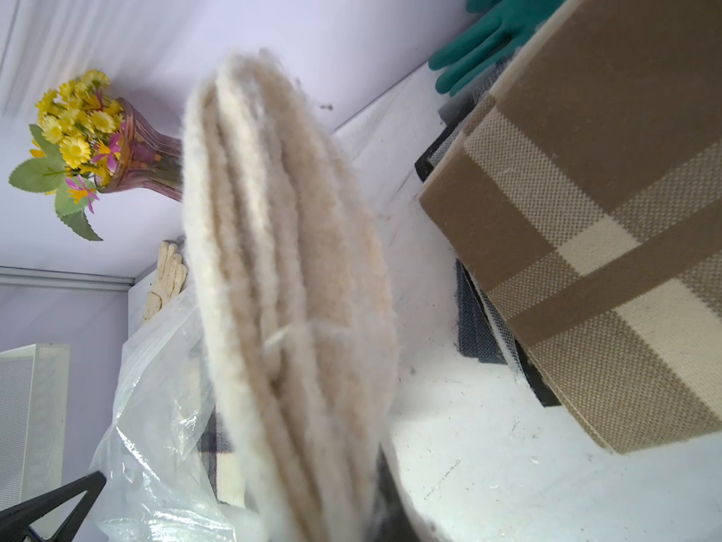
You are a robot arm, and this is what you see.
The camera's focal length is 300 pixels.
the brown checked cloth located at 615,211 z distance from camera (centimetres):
18
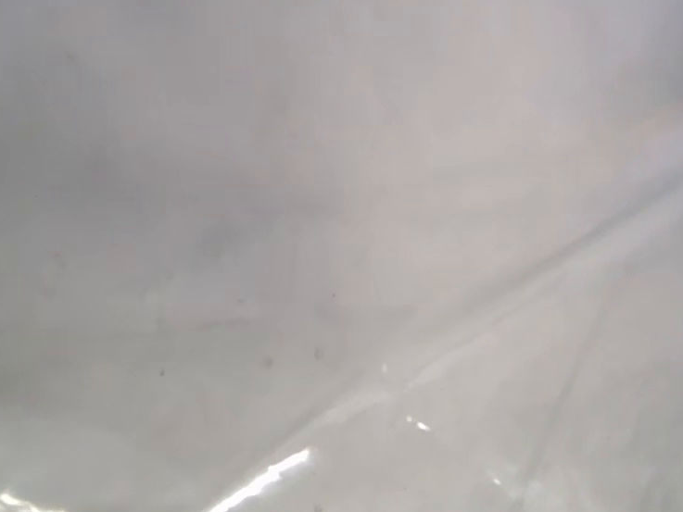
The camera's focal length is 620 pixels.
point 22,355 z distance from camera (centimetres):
8
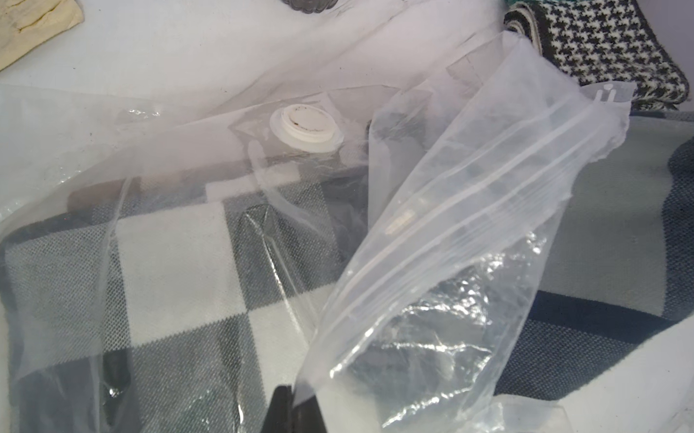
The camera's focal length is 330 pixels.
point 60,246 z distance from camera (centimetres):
19
